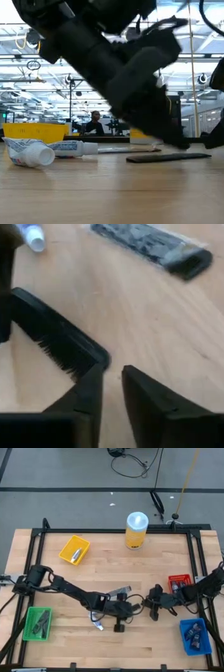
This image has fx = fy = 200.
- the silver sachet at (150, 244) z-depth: 0.176 metres
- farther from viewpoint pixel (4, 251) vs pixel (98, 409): pixel (4, 251)
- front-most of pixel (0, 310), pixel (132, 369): pixel (132, 369)
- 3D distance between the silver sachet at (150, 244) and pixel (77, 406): 0.159 metres
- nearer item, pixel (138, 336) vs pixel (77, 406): pixel (77, 406)
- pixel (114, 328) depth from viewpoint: 0.143 metres
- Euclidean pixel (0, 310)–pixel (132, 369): 0.088 metres
